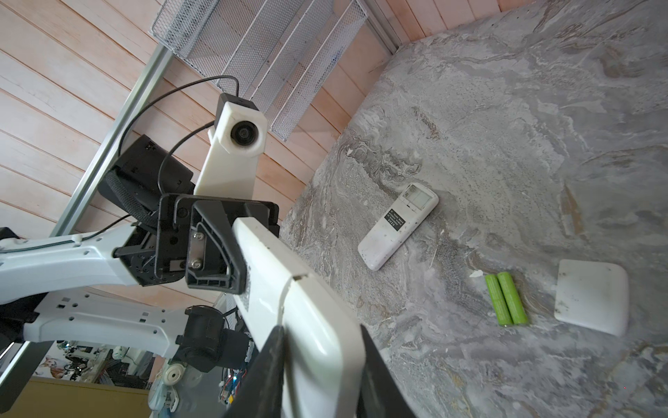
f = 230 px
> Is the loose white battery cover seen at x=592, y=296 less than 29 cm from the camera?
Yep
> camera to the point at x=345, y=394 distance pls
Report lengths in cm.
7.1 cm
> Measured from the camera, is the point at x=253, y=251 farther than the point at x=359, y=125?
Nope
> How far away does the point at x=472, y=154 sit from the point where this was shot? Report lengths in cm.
31.4 cm
